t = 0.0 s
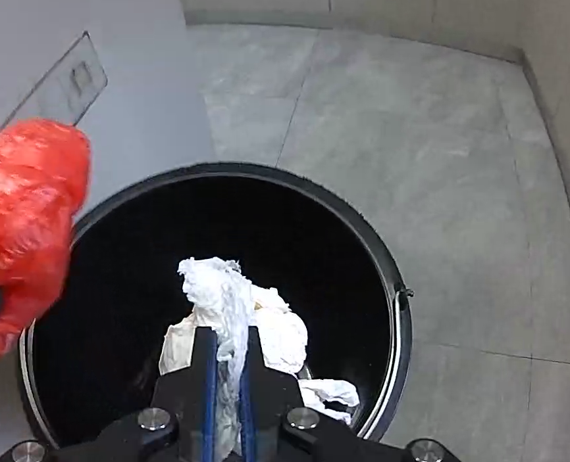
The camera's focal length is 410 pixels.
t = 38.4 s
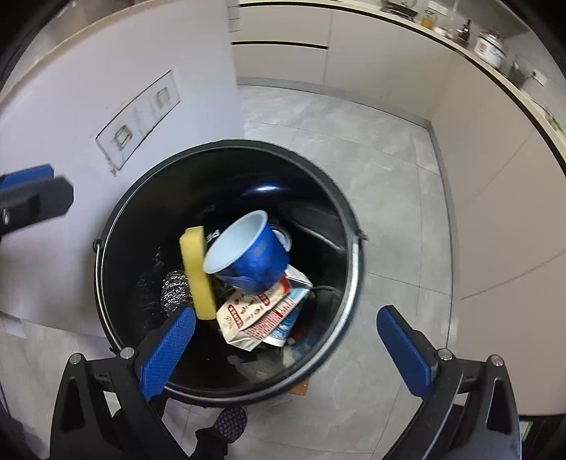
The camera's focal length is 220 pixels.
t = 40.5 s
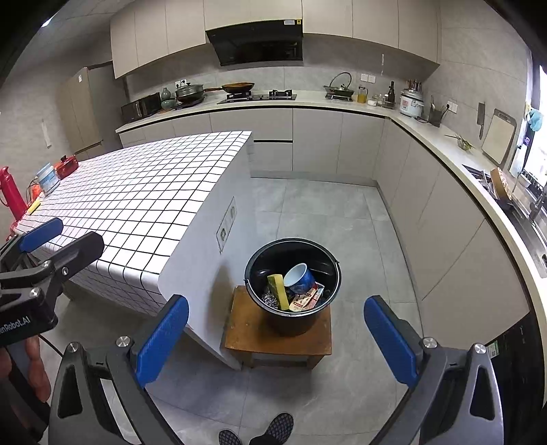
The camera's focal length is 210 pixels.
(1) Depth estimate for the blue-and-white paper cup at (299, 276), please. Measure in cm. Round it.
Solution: Around 58 cm.
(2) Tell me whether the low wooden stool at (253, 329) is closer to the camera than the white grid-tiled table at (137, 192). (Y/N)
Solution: N.
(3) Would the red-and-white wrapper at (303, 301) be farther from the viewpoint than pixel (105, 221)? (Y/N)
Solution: Y.
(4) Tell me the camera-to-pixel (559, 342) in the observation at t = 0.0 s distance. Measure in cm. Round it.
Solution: Around 87 cm.
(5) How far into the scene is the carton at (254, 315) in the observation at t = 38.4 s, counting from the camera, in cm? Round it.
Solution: Around 23 cm.
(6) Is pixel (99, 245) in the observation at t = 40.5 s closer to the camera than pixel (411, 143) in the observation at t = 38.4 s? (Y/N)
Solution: Y.
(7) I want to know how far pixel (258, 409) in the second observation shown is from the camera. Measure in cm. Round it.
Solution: Around 64 cm.
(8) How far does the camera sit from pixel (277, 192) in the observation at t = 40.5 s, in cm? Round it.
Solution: Around 198 cm.
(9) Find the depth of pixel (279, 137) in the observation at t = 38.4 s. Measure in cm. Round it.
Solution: Around 118 cm.
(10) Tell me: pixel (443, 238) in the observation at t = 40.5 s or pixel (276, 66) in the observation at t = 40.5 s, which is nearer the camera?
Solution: Pixel (443, 238) in the observation at t = 40.5 s.
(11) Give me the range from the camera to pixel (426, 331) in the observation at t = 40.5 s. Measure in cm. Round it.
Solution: Around 91 cm.
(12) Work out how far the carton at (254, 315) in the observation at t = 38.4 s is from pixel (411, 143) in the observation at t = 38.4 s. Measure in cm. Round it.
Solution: Around 155 cm.
